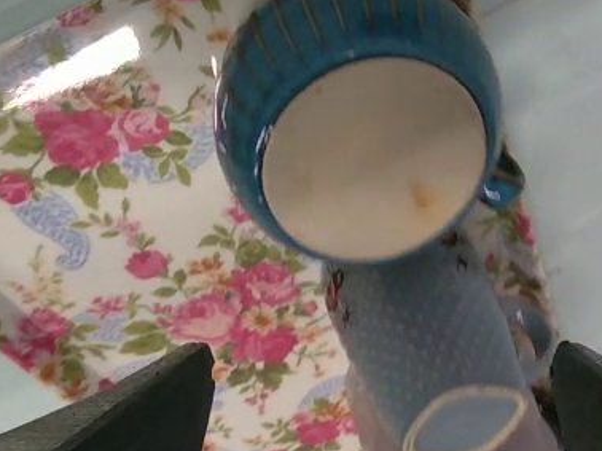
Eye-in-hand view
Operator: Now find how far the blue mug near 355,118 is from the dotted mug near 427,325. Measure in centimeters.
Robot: I get 8.2 centimeters.
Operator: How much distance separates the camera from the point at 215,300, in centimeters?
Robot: Maybe 27.3 centimeters.
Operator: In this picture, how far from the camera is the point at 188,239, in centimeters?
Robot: Approximately 25.3 centimeters.
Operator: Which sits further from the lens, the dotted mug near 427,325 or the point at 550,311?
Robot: The point at 550,311 sits farther back.
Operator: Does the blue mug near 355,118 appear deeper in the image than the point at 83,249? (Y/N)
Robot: N
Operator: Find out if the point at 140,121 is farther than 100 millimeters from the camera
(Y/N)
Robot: Y
